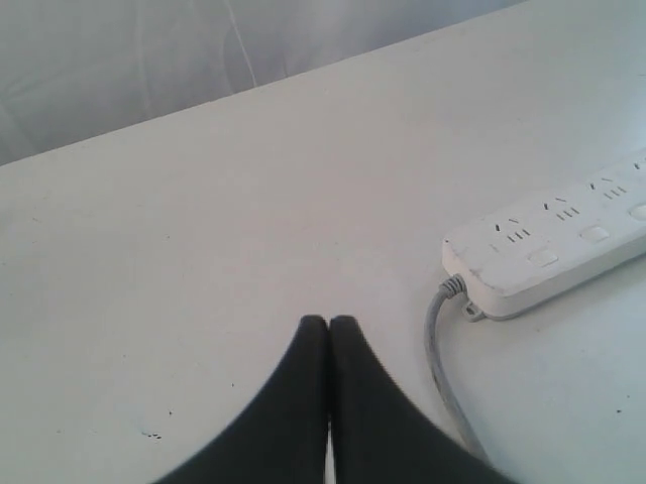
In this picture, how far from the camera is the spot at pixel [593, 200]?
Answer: 36.1 cm
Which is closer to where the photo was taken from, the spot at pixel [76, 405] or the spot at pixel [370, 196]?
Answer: the spot at pixel [76, 405]
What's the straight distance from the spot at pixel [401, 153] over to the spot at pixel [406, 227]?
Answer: 11.2 cm
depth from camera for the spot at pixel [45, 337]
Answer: 38.7 cm
